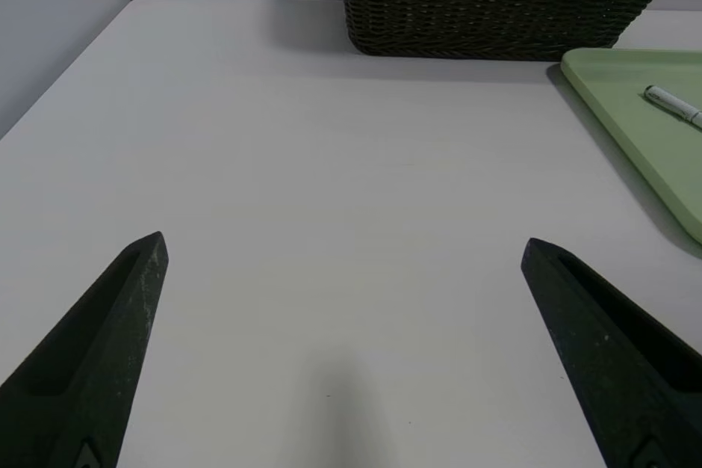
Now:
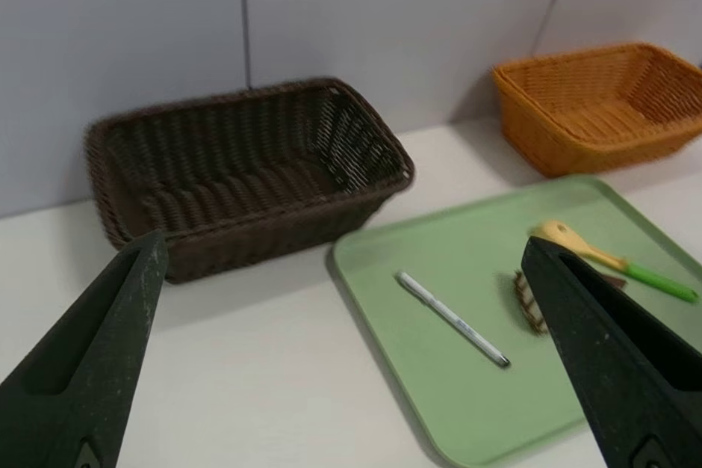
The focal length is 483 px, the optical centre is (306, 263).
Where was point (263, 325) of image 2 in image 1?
[459, 96]
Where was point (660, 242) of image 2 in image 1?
out of view
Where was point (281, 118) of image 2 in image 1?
out of view
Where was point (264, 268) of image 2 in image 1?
[471, 63]
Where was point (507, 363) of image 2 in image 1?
out of view
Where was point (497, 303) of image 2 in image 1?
out of view
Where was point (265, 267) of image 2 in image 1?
[473, 62]
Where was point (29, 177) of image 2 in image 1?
out of view
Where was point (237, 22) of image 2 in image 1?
out of view
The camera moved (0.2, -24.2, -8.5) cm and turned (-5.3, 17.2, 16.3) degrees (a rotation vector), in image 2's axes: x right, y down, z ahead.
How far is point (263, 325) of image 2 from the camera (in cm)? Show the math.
Same point in image 1: (459, 96)
Lens distortion: small
With the camera's turn undone = (459, 96) rotated by (5.3, -17.2, -16.3) degrees = (255, 35)
Disparity in y = 35 - 325 = -290 px
Pixels from centre = 35 - 263 = -228 px
Depth = (focal length * move down - pixels from centre * move ahead) / disparity = (483 * (-24.2) - (-228) * (-8.5)) / (-290) = (-11688.6 - 1938) / (-290) = -13626.6 / (-290) = 47.0 cm
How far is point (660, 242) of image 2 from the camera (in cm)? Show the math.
Same point in image 1: out of view, so can't triangulate
Depth ≈ 55.3 cm
